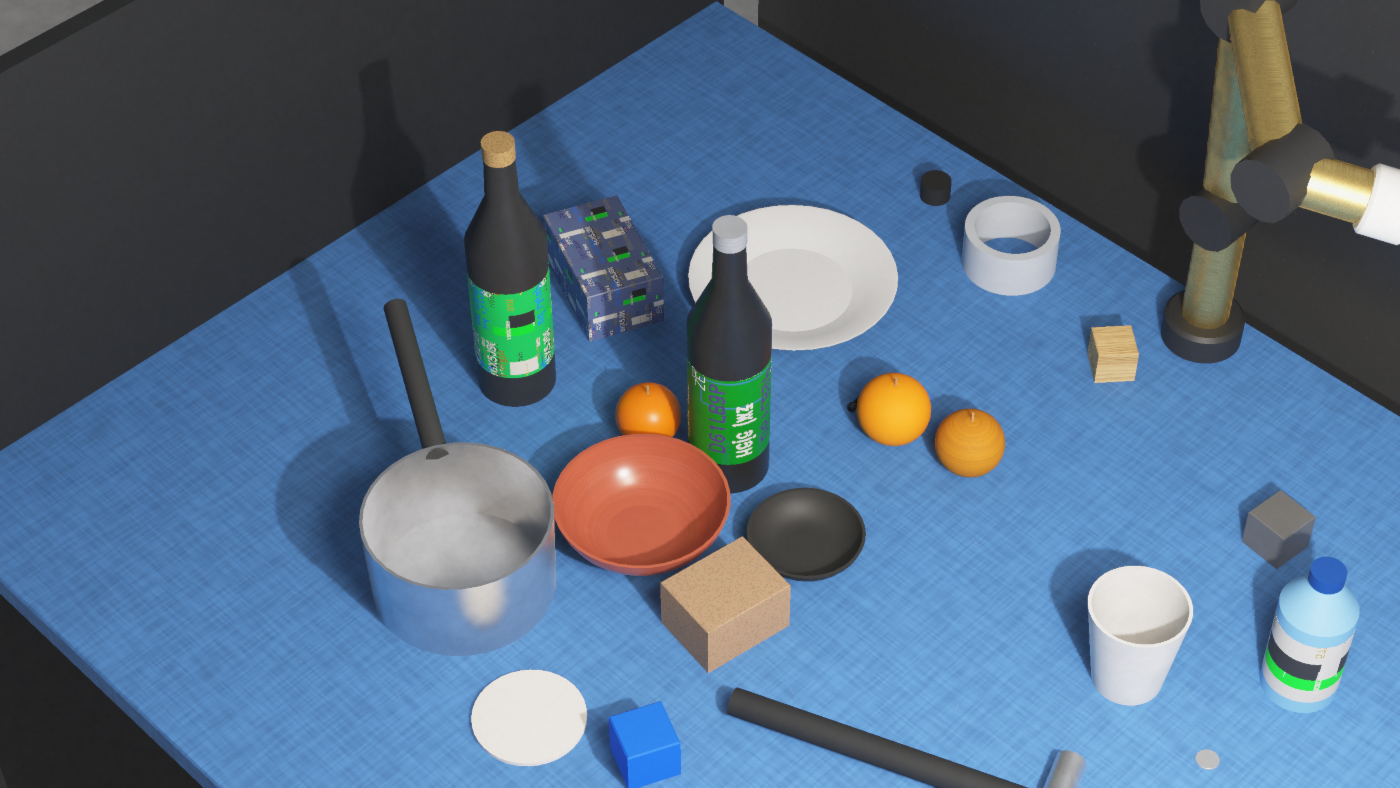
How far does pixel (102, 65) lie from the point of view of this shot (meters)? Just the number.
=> 2.23
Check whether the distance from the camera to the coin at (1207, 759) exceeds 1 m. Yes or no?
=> Yes.
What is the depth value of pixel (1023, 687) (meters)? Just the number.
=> 2.20
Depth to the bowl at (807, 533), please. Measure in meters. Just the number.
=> 2.31
